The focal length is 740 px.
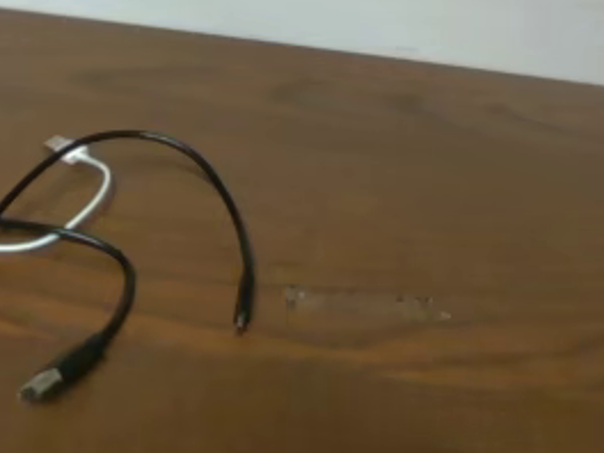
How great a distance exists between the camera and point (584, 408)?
13.04 inches

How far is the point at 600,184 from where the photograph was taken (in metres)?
0.488

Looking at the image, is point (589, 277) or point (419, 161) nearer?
point (589, 277)

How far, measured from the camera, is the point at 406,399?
32.0cm

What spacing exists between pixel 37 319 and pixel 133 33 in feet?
1.029

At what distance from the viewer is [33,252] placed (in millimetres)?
356

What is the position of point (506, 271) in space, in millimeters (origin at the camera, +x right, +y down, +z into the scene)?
(108, 23, 400)

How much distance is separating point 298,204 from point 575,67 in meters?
0.319

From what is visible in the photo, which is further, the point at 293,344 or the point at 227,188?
the point at 227,188

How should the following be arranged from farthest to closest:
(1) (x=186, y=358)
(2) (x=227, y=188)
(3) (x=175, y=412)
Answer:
(2) (x=227, y=188) > (1) (x=186, y=358) > (3) (x=175, y=412)

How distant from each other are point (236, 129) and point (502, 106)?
212 millimetres

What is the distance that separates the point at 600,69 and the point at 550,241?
0.830 ft

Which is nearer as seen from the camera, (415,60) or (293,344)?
(293,344)

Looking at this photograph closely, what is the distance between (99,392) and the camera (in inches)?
11.75

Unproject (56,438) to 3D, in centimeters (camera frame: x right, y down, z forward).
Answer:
(-9.1, 7.8, 28.0)

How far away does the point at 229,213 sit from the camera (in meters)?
0.404

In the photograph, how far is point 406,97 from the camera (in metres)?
0.550

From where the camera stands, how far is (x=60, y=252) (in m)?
0.359

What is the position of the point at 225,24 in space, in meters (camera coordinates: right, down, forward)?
(-0.061, -0.162, 0.581)

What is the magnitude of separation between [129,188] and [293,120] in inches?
5.35

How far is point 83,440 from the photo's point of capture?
28.1 centimetres

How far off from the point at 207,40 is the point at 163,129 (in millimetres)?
144

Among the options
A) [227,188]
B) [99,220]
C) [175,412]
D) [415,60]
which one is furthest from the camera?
[415,60]
